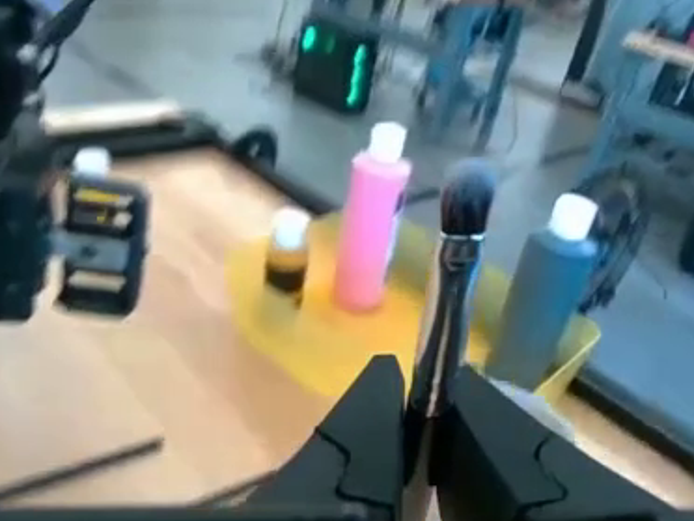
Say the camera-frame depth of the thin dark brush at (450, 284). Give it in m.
Looks like 0.083 m.
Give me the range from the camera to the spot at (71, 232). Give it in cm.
The depth is 24.6 cm.
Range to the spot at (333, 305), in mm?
Roughly 561 mm from the viewpoint.
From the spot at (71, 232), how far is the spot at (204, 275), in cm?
About 32.8 cm, straight-line.
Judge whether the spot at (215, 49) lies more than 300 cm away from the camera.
Yes.
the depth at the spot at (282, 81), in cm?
Roughly 421.4 cm from the viewpoint.
